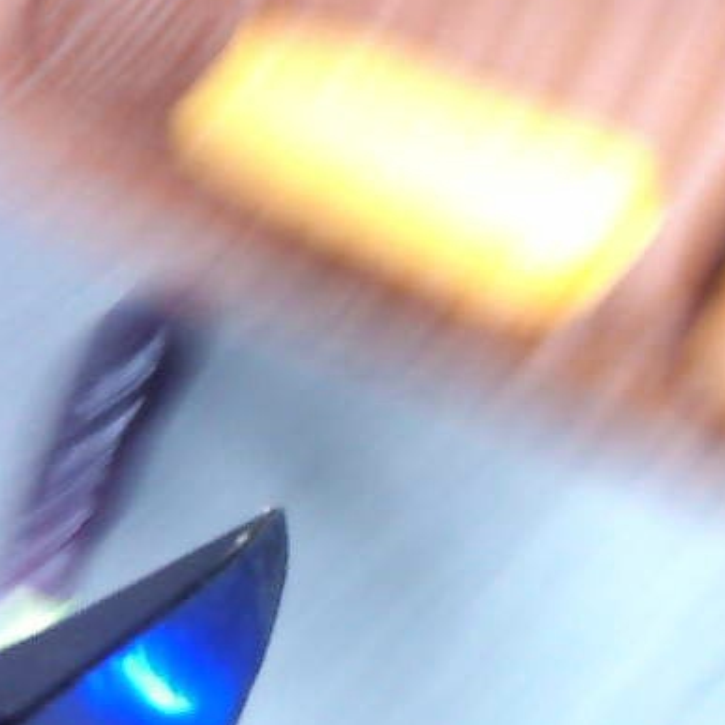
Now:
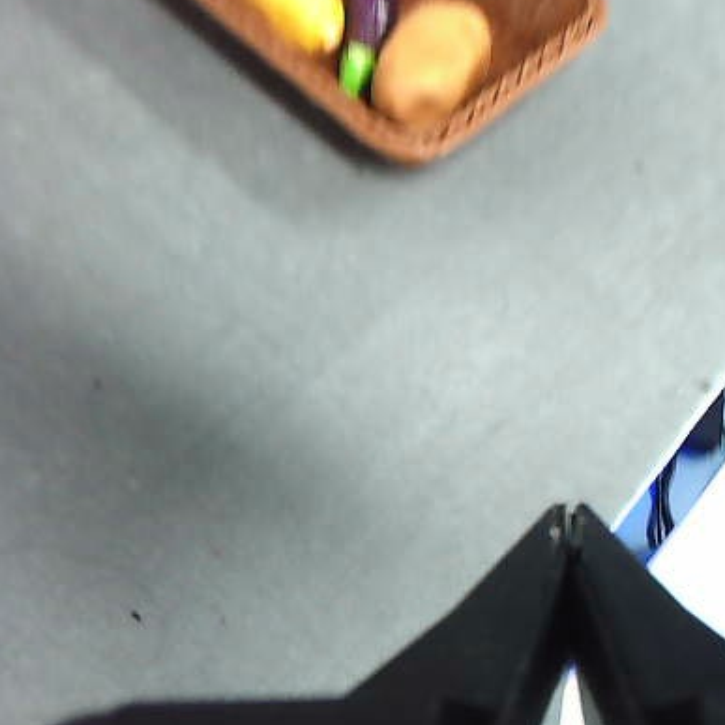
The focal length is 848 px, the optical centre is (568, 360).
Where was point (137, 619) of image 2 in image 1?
out of view
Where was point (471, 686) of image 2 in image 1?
on the gripper
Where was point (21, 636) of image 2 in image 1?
out of view
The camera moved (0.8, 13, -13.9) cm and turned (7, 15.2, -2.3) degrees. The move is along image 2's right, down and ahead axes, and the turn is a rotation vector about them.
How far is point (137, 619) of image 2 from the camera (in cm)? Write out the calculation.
In image 1: out of view, so can't triangulate
Depth ≈ 39.4 cm
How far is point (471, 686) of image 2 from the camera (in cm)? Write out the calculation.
In image 1: it moves with the camera, so can't triangulate
Depth ≈ 8.0 cm
